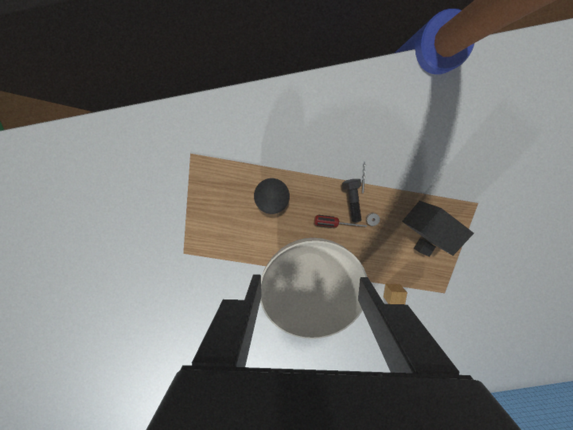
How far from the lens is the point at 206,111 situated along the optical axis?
0.434 metres

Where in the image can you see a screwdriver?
[329, 221]

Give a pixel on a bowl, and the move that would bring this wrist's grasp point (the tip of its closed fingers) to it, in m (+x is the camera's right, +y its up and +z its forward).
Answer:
(312, 288), offset (0.040, -0.111, 0.357)

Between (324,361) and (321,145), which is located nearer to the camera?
(321,145)

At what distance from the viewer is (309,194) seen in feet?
1.549

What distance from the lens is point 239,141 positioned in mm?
448

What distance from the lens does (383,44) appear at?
3.202 ft

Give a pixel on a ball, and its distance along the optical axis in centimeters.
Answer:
(271, 196), 40.6 centimeters

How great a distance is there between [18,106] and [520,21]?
94.96 inches

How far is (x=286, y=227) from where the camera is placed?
0.488 metres

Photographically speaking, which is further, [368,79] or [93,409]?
[93,409]

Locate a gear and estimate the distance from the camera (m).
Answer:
[374, 220], 0.477 m

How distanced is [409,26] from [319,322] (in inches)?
40.96

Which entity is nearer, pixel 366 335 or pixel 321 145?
pixel 321 145

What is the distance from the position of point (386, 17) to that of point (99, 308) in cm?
113.6

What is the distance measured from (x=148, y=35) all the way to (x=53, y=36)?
20.2 centimetres

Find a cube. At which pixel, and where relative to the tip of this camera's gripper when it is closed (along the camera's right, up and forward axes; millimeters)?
[424,248], offset (260, -18, 315)

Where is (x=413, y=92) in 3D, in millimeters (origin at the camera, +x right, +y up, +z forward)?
(229, 220, 430)

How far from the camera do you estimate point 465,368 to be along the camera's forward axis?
581 millimetres

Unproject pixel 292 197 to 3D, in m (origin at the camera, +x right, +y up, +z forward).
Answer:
(0.012, 0.036, 0.473)

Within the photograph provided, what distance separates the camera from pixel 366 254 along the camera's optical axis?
50.4 cm

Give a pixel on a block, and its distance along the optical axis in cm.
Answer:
[438,227], 41.8 cm

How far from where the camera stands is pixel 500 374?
0.587 m
